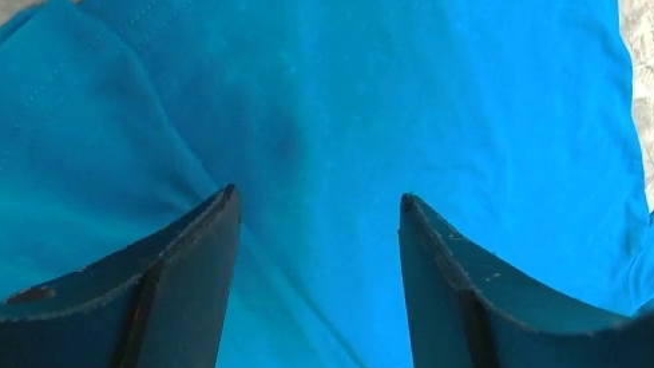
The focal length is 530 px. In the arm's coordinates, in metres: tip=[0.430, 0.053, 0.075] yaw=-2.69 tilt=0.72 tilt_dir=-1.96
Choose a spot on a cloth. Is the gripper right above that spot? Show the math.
Cloth: pixel (377, 20)
Where the gripper would land: (236, 132)
Gap right in the picture ~ 0.060 m
Gap up in the picture ~ 0.036 m
Picture right, in the arm's axes = (cos(yaw), sin(yaw)) = (cos(-2.69), sin(-2.69)) = (-0.900, -0.436)
Picture up, in the arm's axes = (-sin(yaw), cos(yaw)) = (0.436, -0.900)
Move = gap right * picture right + gap up * picture up = 0.060 * (-0.900, -0.436) + 0.036 * (0.436, -0.900) = (-0.038, -0.059) m
Target = tip + move = (0.430, 0.053) + (-0.038, -0.059) = (0.392, -0.006) m
Distance to move = sqrt((-0.038)**2 + (-0.059)**2) = 0.070 m
Lined up (within 0.02 m)? 0.070 >= 0.02, so no
